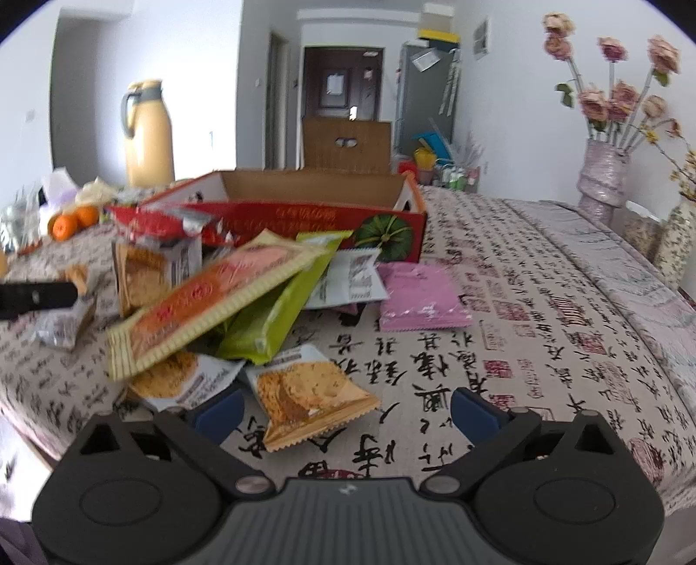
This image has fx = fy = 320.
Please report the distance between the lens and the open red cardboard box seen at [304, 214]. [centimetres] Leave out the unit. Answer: 30.4
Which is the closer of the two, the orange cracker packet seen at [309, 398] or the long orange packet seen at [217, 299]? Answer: orange cracker packet
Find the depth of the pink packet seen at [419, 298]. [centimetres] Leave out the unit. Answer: 26.2
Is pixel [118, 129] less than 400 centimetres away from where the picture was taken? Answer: yes
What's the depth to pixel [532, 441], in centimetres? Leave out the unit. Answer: 7.4
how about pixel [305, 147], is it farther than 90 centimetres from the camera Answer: yes
